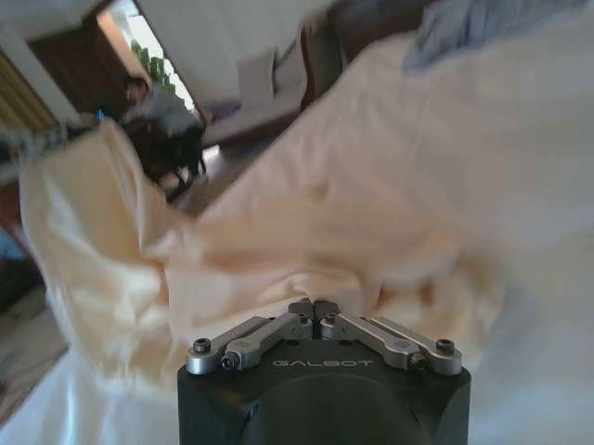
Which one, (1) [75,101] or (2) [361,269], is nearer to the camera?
(2) [361,269]

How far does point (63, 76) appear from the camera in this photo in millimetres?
4044

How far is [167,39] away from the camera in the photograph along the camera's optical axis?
13.327 feet

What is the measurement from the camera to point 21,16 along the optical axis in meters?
3.870

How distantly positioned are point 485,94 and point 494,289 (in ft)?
1.529

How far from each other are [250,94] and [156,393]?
3.737 metres

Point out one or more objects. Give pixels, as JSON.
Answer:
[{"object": "clothes", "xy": [277, 250]}]

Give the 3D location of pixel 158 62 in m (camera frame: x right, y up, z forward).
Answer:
(-1.663, 2.021, 4.487)

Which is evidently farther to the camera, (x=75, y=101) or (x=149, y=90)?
(x=75, y=101)

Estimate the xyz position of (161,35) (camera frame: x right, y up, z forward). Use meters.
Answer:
(-1.467, 2.136, 4.065)

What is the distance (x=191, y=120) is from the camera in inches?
145.25

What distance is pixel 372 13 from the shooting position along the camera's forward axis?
8.944 feet

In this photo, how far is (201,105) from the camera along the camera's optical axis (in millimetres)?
4416

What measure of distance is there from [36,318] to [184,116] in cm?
218.3

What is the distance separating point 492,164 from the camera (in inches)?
16.95

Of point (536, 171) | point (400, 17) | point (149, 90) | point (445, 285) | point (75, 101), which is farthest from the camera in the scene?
point (75, 101)

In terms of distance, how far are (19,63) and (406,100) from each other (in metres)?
4.890

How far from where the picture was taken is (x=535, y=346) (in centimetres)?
23.7
